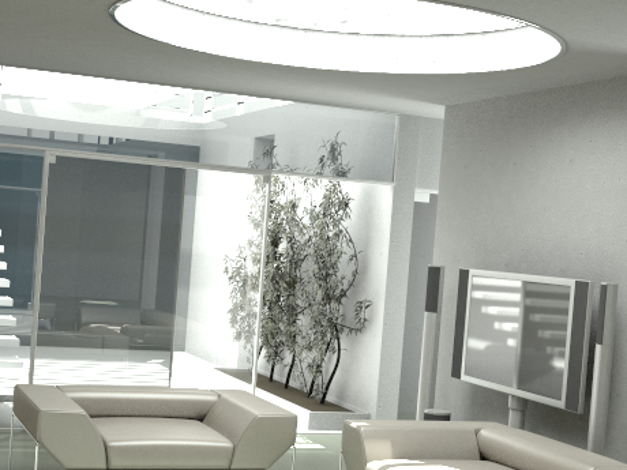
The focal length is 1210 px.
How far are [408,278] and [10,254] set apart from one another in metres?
3.39

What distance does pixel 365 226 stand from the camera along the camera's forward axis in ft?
34.9

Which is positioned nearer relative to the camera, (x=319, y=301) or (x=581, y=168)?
(x=581, y=168)

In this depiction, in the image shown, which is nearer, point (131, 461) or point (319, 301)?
point (131, 461)

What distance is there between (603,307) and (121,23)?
3087mm

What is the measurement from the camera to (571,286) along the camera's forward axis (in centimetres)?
715

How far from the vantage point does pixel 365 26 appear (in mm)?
7785

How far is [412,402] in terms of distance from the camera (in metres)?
10.5

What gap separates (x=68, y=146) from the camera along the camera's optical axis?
30.1 feet

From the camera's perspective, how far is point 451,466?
6.43 metres

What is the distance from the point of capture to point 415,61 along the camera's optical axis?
772 centimetres

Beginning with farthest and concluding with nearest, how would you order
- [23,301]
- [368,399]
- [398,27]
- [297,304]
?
1. [297,304]
2. [368,399]
3. [23,301]
4. [398,27]

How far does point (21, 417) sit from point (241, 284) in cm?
297

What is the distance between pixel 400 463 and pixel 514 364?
1562mm

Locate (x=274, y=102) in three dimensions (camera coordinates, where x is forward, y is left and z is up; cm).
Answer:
(976, 31, 106)

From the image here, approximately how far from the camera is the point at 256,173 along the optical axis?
9649mm

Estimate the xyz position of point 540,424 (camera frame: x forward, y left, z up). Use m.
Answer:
(7.77, -1.47, -1.23)

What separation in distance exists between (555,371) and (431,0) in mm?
2745

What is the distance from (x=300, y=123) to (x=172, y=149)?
3.58ft

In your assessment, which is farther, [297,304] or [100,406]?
[297,304]

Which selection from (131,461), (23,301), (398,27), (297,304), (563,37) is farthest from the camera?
(297,304)

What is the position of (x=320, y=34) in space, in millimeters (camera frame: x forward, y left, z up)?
(7836, -50, 1289)

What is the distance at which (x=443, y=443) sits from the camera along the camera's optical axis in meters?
6.79
